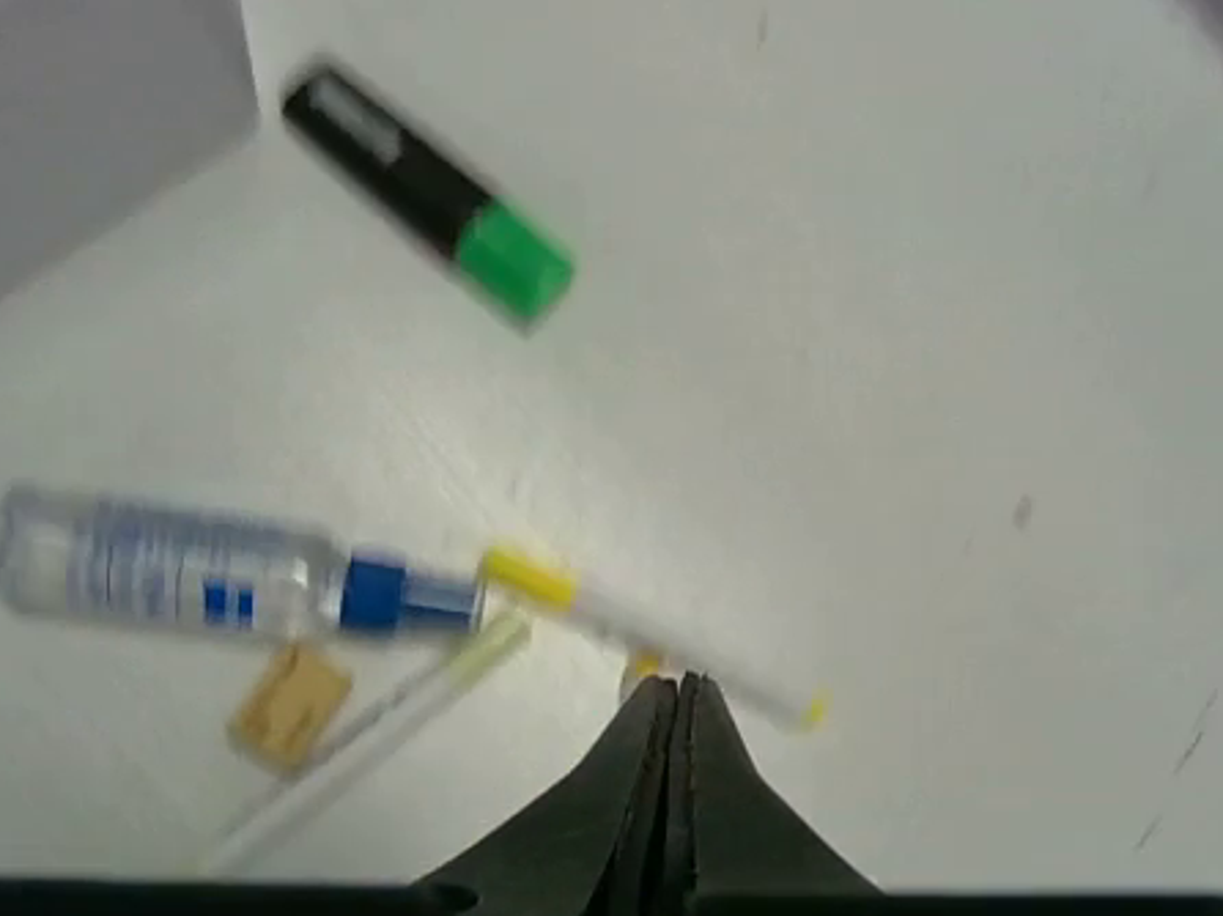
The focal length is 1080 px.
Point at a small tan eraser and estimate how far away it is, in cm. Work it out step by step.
Location: (300, 692)
Edges: (258, 755), (322, 659)
Size in the image = √((322 − 258)² + (755 − 659)²) = 115 px
Real size ≈ 3.2 cm
Depth = focal length × real size ÷ size in the image = 1080 × 3.2 ÷ 115 = 30.1 cm
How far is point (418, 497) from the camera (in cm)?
34.3
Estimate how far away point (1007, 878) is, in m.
0.381
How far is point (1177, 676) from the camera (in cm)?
41.4
